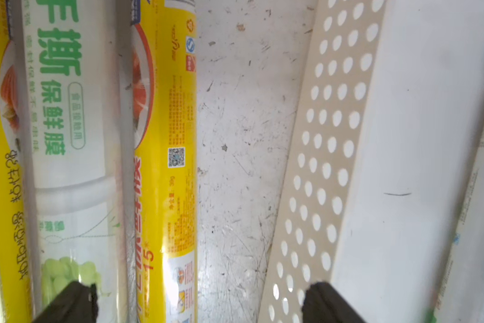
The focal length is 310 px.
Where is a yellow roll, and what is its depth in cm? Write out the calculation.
Pixel: (165, 87)
Edges: (133, 129), (196, 129)
Apparent size = 196 - 133 = 63 px
Physical size ≈ 3.7 cm
Distance from the camera = focal length · physical size / apparent size = 310 · 3.7 / 63 = 18.2 cm
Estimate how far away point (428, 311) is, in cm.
27.0
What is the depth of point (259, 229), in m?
0.232
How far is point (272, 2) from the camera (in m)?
0.220
